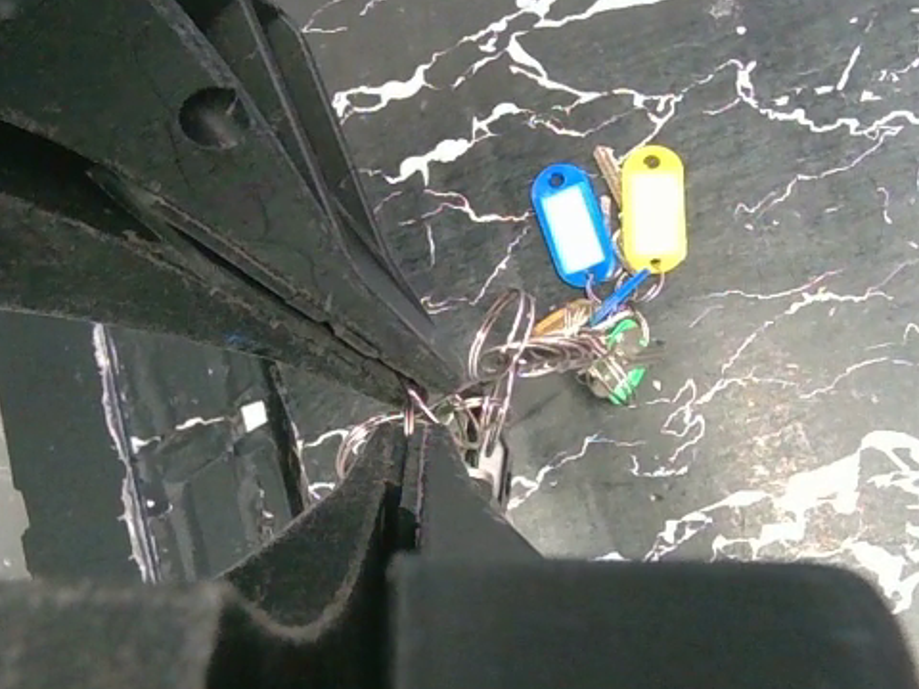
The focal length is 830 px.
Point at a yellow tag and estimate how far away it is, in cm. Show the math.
Position in the image: (651, 167)
Edge pixels: (653, 146), (653, 270)
Size in the image = 270 − 146 = 124 px
Real size ≈ 4.6 cm
Distance from the camera = focal length × real size / size in the image = 830 × 4.6 / 124 = 30.8 cm
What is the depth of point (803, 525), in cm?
28.2
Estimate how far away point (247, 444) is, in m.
0.331
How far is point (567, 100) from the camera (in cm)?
31.9
